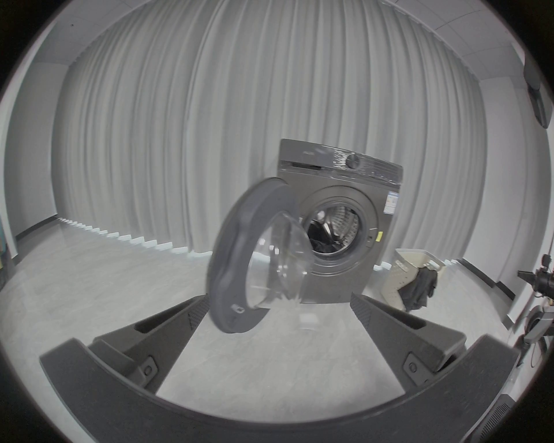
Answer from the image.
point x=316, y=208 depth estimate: 63.0 centimeters
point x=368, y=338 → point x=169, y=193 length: 159.6 centimeters
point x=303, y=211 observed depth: 63.8 centimeters
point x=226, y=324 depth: 26.8 centimeters
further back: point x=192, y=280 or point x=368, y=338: point x=192, y=280
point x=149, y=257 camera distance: 100.0 centimeters
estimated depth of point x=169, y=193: 98.7 centimeters
